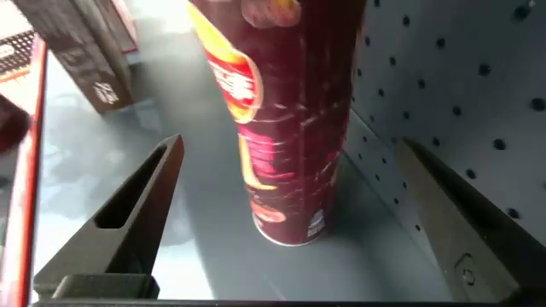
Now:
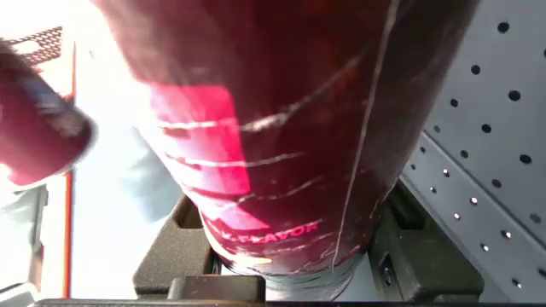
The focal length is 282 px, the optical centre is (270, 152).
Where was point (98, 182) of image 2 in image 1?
[63, 175]
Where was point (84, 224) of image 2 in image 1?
[46, 215]
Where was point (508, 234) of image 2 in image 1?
hidden
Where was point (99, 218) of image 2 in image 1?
[62, 209]
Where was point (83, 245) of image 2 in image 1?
[44, 235]
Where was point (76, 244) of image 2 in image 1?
[37, 234]
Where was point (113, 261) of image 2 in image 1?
hidden
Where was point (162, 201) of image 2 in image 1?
hidden
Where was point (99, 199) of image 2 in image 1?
[63, 191]
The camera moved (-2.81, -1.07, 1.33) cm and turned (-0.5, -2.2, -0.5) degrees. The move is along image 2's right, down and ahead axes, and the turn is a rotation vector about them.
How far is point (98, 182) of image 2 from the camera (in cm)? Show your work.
Match in image 1: (63, 175)
Lens distortion: small
Without the rotation = (63, 175) rotated by (0.5, 2.2, 0.5) degrees = (79, 170)
Shift in x = 79 − 98 = -19 px
Pixels from centre = 79 − 270 = -191 px
Depth = (focal length × move right − pixels from centre × move ahead) ÷ shift = (282 × (-2.81) − (-191) × 1.33) ÷ (-19) = (-792.42 − (-254.03)) ÷ (-19) = -538.39 ÷ (-19) = 28.3 cm
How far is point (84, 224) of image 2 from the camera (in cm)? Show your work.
Match in image 1: (46, 215)
Lens distortion: small
Without the rotation = (46, 215) rotated by (0.5, 2.2, 0.5) degrees = (63, 209)
Shift in x = 63 − 84 = -21 px
Pixels from centre = 63 − 270 = -207 px
Depth = (focal length × move right − pixels from centre × move ahead) ÷ shift = (282 × (-2.81) − (-207) × 1.33) ÷ (-21) = (-792.42 − (-275.31)) ÷ (-21) = -517.11 ÷ (-21) = 24.6 cm
